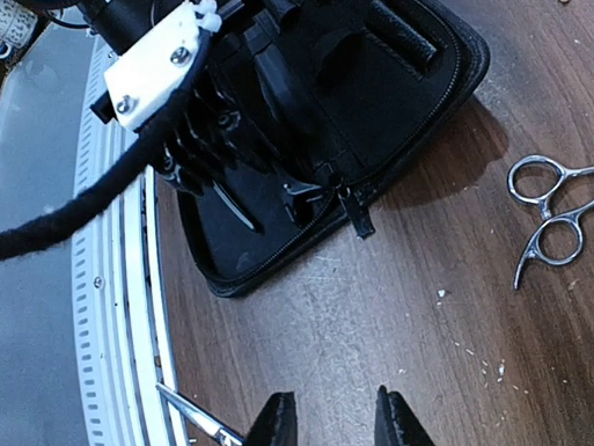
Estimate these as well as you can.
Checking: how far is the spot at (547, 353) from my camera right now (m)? It's about 0.151 m away.
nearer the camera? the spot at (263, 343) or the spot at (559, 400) That would be the spot at (559, 400).
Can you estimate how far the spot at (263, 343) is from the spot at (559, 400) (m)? Around 0.164 m.
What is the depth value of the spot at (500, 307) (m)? The depth is 0.167 m.
